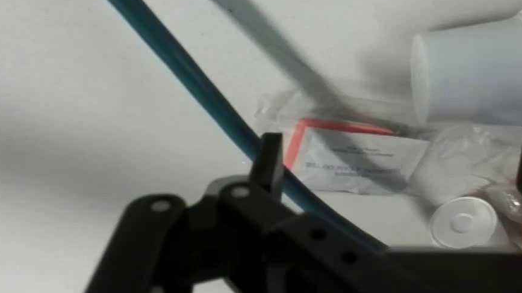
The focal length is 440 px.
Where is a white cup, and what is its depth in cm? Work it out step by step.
Position in the image: (486, 64)
Opposite edges: (485, 23), (485, 123)
Apparent size = 123 - 23 = 100 px
Real size ≈ 3.9 cm
Depth = focal length * real size / apparent size = 440 * 3.9 / 100 = 17.2 cm
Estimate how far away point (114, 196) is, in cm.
21.5
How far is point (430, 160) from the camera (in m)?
0.233
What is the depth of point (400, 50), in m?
0.192
